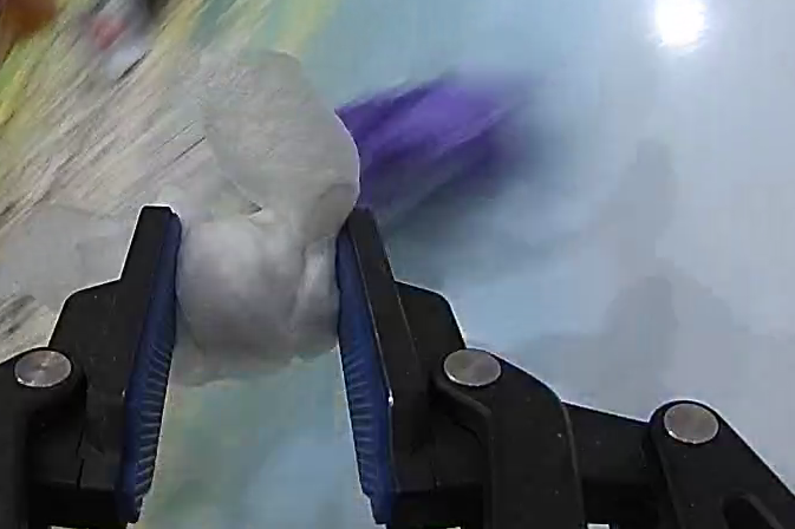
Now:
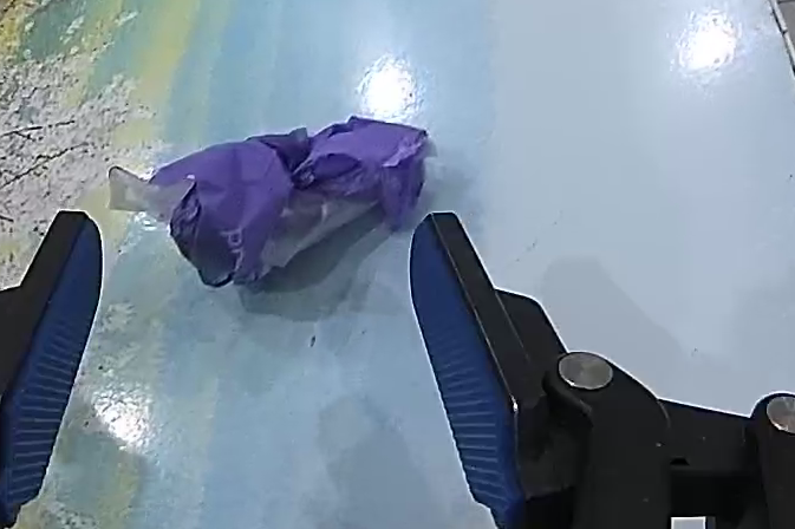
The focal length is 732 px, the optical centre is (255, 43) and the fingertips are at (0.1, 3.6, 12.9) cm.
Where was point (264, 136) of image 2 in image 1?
[343, 107]
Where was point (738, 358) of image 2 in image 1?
out of view
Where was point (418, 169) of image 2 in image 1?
[517, 127]
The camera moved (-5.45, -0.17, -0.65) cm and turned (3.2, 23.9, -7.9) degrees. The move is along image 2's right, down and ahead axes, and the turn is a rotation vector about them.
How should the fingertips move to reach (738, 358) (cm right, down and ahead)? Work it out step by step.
Same point in image 1: out of view, so can't triangulate
Depth by eye ≈ 13.2 cm
Right of the camera ≈ 11.4 cm
Down from the camera ≈ 7.4 cm
From the fingertips = (right, down, depth) − fingertips = (11.4, 7.4, 13.2) − (0.1, 3.6, 12.9) = (11.3, 3.8, 0.3) cm
Would the fingertips close on that exact spot? no
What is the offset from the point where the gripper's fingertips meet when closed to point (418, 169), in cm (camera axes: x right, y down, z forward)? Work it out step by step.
Same point in image 1: (517, 127)
Lens distortion: small
With the camera's turn undone = (517, 127) rotated by (-3.2, -23.9, 7.9) degrees = (187, 177)
Shift in x = 187 − 418 = -231 px
Pixels from centre = 187 − 255 = -68 px
Depth = (focal length × move right − pixels from centre × move ahead) ÷ shift = (732 × (-5.45) − (-68) × (-0.65)) ÷ (-231) = (-3989.4 − 44.2) ÷ (-231) = -4033.6 ÷ (-231) = 17.5 cm
Right of the camera ≈ 4.0 cm
Down from the camera ≈ 3.1 cm
From the fingertips = (right, down, depth) − fingertips = (4.0, 3.1, 17.5) − (0.1, 3.6, 12.9) = (3.9, -0.5, 4.6) cm
Would the fingertips close on that exact spot? no
